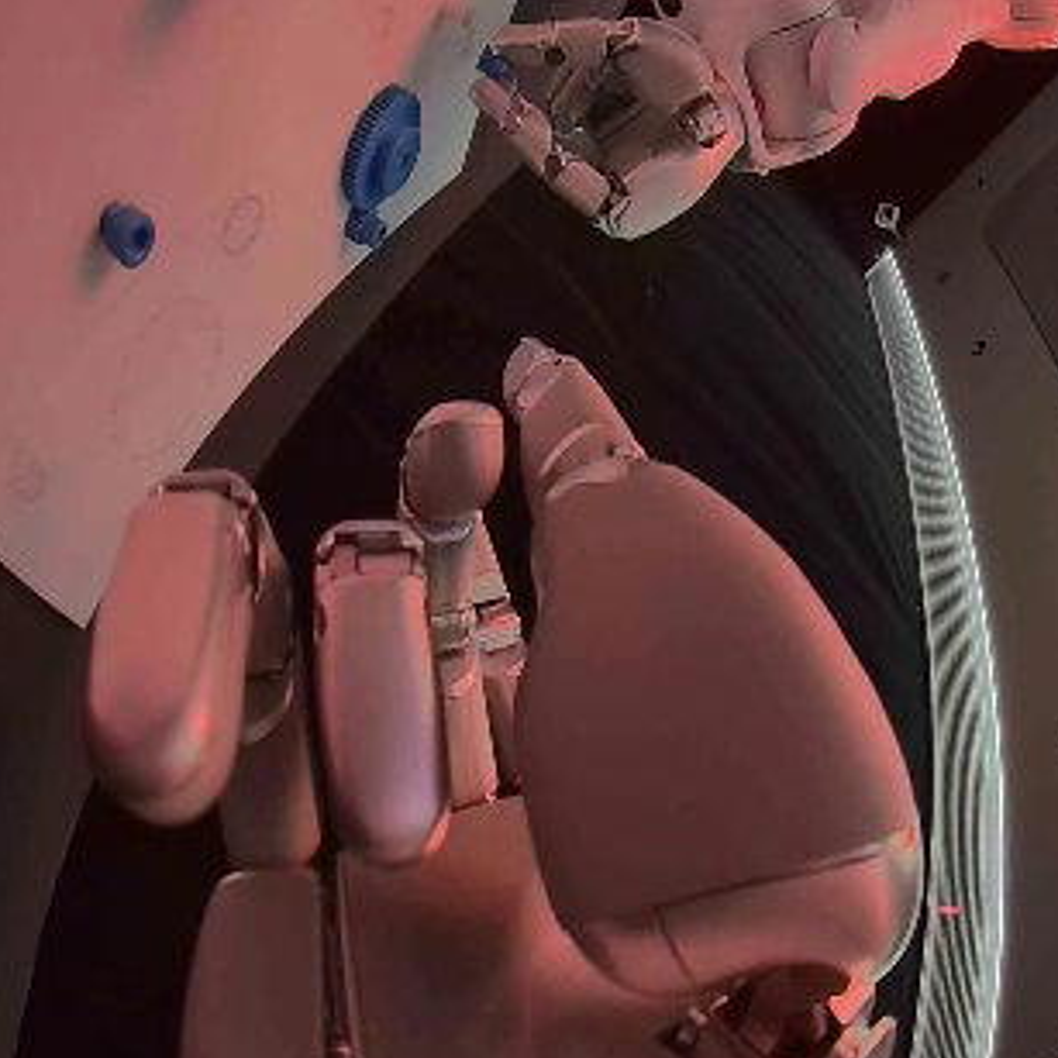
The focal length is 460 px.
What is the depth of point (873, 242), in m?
2.54
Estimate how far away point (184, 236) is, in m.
0.13
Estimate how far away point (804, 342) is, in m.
1.65
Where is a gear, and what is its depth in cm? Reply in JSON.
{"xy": [380, 146], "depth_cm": 21.1}
